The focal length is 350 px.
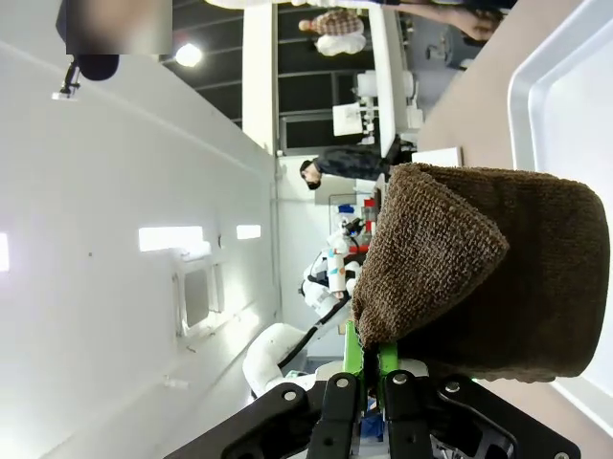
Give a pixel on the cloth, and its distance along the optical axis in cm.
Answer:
[479,269], 9.5 cm

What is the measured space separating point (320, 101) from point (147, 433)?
231.64 inches

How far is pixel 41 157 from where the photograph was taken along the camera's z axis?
4.748ft

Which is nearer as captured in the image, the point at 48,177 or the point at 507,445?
the point at 507,445

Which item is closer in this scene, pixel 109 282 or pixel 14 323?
pixel 14 323

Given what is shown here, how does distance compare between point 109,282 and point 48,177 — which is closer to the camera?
point 48,177

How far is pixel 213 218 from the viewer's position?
3712 mm

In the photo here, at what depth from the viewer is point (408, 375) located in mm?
97

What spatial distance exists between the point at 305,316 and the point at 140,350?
405.0 cm

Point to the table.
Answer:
(488, 67)

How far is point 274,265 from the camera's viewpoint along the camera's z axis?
5.89m

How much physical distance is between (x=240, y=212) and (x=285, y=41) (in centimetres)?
360.2

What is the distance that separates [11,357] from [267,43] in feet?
19.59

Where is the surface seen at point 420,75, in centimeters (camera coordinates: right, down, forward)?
(153.5, -213.4, 401.2)

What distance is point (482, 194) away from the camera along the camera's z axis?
0.364 ft

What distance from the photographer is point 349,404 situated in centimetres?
9.1

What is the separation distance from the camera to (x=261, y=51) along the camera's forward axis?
553.4cm

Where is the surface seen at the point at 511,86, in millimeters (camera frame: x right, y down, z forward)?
(261, -190, 350)

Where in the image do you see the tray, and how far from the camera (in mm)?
(575, 106), 254 mm

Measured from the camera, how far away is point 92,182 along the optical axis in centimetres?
187.9
